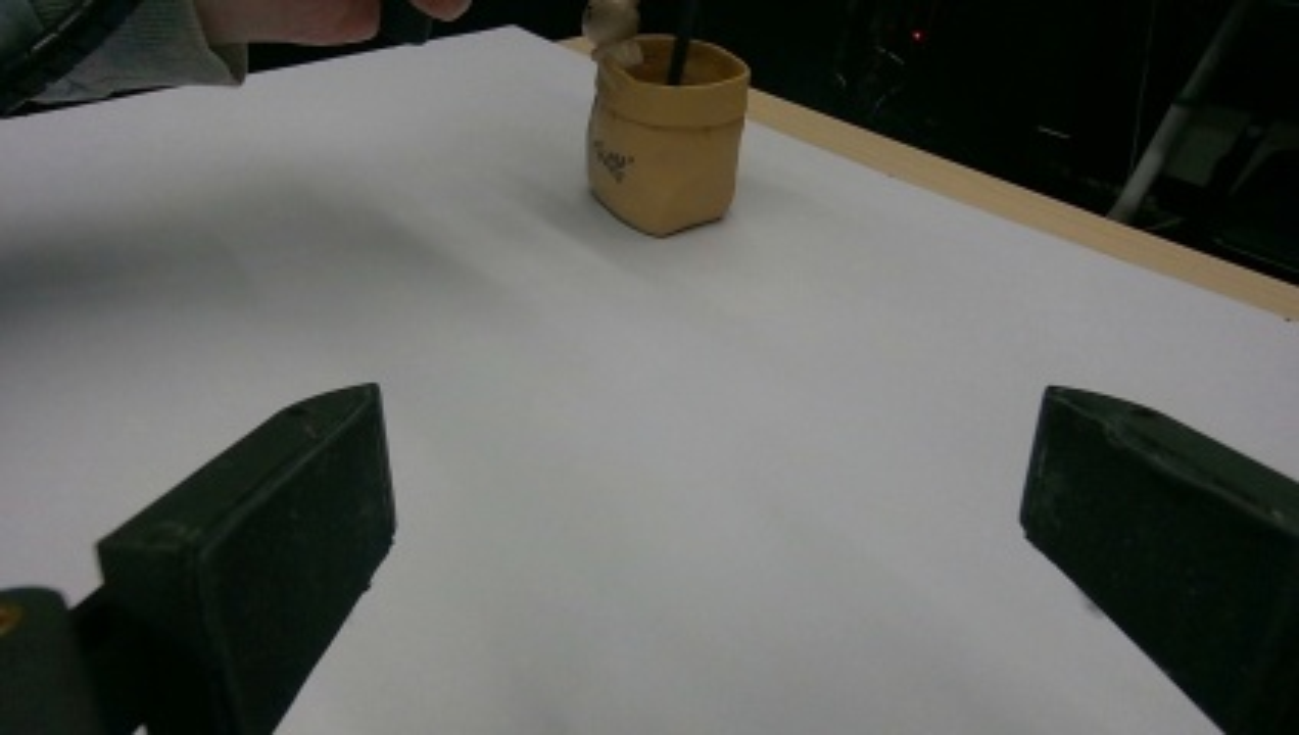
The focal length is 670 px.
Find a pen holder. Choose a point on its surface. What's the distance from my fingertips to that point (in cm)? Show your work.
Where the fingertips would meet: pixel (700, 417), depth ≈ 11.2 cm
Pen holder: pixel (666, 130), depth ≈ 30.0 cm
Ahead = object depth - fingertip depth = 30.0 - 11.2 = 18.8 cm
Right of the fingertips ≈ 0.0 cm
Down from the fingertips ≈ -11.6 cm
Total distance = √(ahead² + right² + down²) = √(18.8² + 0.0² + (-11.6)²) = 22.1 cm
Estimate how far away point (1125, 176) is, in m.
1.579
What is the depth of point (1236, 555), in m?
0.064
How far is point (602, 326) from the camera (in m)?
0.282
